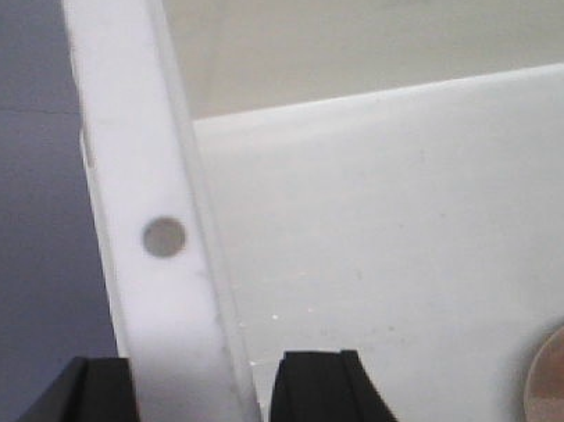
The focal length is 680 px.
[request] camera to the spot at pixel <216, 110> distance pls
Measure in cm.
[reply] 35.4 centimetres
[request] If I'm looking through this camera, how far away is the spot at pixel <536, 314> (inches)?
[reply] 13.6 inches
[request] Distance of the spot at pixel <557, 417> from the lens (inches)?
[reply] 11.3 inches
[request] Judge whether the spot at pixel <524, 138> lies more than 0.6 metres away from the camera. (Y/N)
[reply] N
